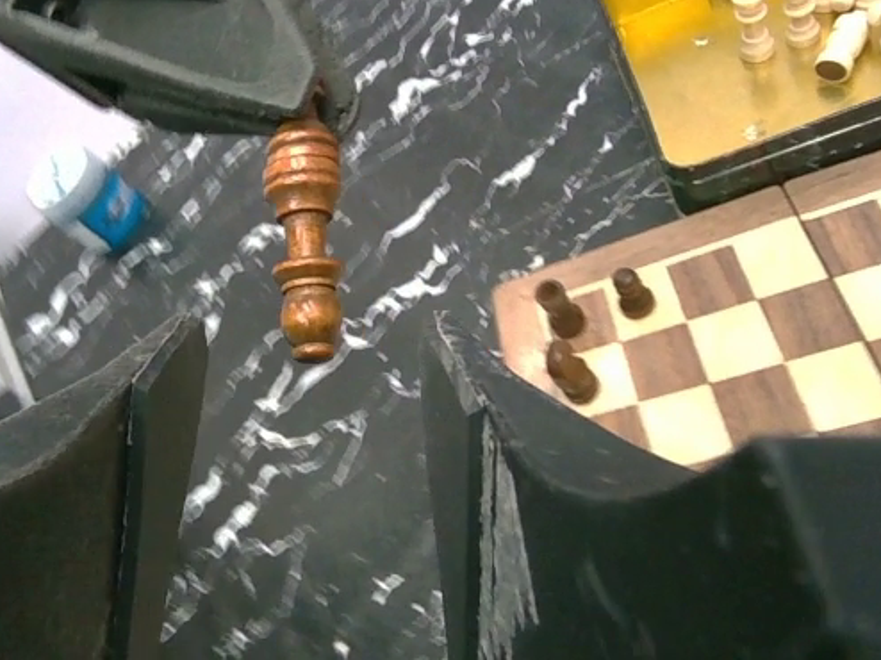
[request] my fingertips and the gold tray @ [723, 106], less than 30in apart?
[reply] yes
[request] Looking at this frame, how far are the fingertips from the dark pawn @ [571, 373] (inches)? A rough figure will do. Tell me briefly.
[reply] 8in in a straight line.
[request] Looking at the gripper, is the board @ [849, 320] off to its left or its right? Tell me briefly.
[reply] Should be right.
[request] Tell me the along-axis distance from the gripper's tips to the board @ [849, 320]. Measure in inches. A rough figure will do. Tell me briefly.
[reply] Around 3in to go.
